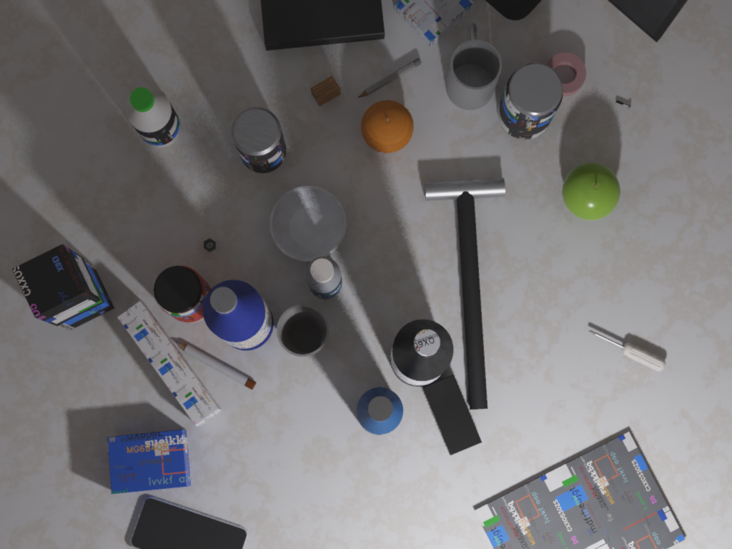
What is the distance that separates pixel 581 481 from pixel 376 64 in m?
0.650

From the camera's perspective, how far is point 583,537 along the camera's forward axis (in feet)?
5.906

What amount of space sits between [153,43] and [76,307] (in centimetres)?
42.1

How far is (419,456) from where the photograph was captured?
71.84 inches

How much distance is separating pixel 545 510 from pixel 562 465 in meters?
0.066

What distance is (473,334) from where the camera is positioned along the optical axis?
182.1 cm

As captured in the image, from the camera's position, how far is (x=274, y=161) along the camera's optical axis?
1.826 m

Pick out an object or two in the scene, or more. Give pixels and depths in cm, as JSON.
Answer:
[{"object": "hammer", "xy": [470, 271], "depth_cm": 183.2}, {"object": "cup", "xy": [302, 330], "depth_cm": 184.3}]

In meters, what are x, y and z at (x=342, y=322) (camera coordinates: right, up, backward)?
(-0.033, -0.067, -1.849)

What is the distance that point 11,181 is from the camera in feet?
6.151

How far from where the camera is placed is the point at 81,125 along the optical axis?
1885mm

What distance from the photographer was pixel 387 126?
5.956 feet

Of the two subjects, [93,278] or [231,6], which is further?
[231,6]

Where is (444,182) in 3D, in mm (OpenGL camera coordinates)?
(110, 128, -1850)

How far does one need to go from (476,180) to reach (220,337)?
1.442ft

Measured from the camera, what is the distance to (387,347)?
1.844m

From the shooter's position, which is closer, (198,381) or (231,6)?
(198,381)
